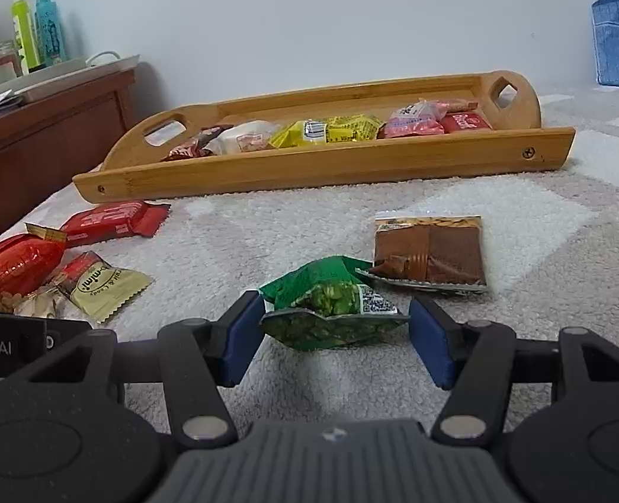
shallower of the brown packet at [430, 259] and the green pea packet at [329, 311] ... the green pea packet
shallower of the spot at pixel [230, 256] and the spot at pixel [9, 34] ... the spot at pixel [230, 256]
shallower of the spot at pixel [425, 244] and the spot at pixel [427, 494] ... the spot at pixel [427, 494]
